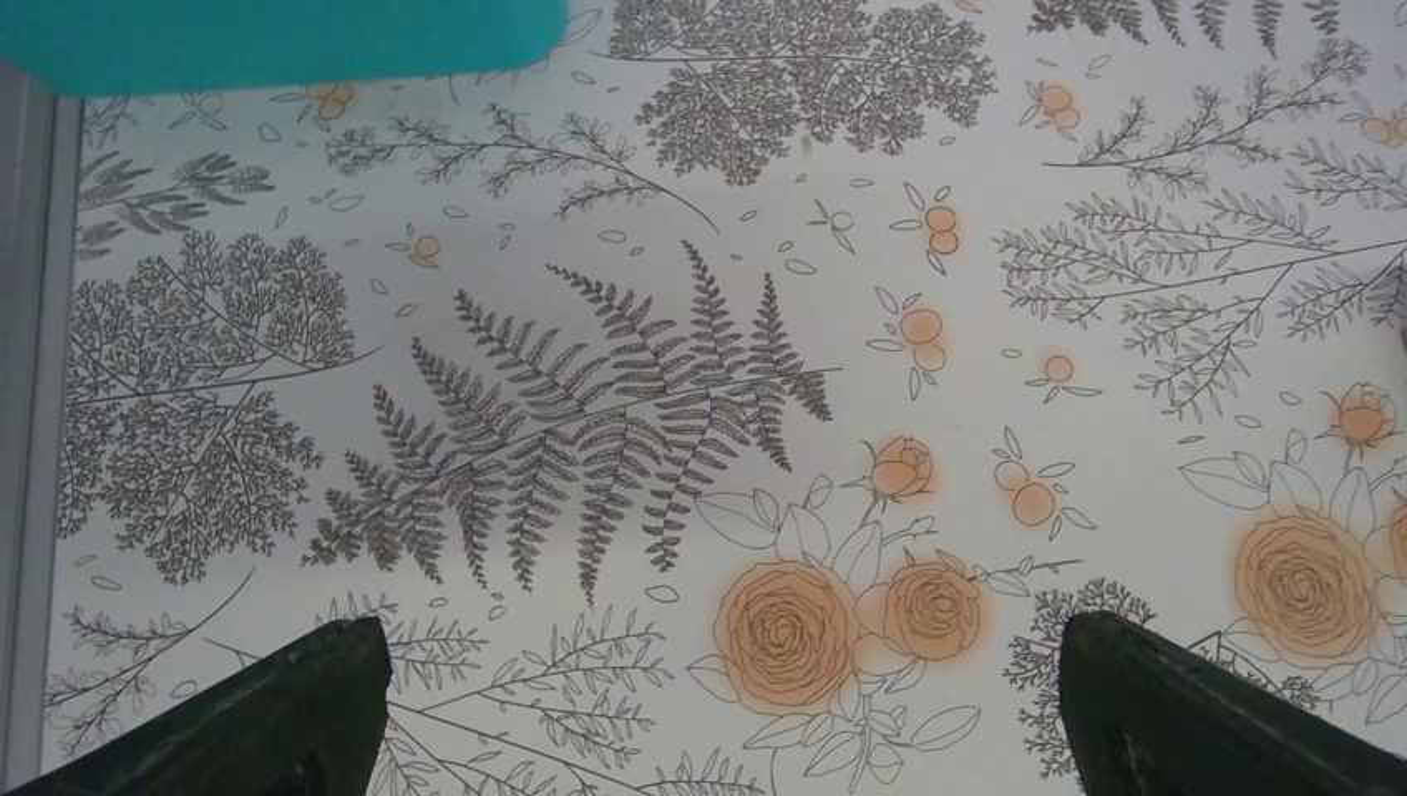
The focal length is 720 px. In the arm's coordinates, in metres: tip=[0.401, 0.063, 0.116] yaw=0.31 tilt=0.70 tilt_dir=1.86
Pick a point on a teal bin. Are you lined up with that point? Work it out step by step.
Teal bin: at (100, 48)
Spot straight below the gripper: (715, 624)
Error right in the picture ~ -0.187 m
Error up in the picture ~ 0.169 m
Picture right, in the arm's axes = (cos(yaw), sin(yaw)) = (cos(0.31), sin(0.31)) = (0.952, 0.305)
Picture up, in the arm's axes = (-sin(yaw), cos(yaw)) = (-0.305, 0.952)
Move = error right * picture right + error up * picture up = -0.187 * (0.952, 0.305) + 0.169 * (-0.305, 0.952) = (-0.230, 0.104) m
Target = tip + move = (0.401, 0.063) + (-0.230, 0.104) = (0.171, 0.167) m
Distance to move = sqrt((-0.230)**2 + 0.104**2) = 0.252 m
Lined up (within 0.02 m)? 0.252 >= 0.02, so no
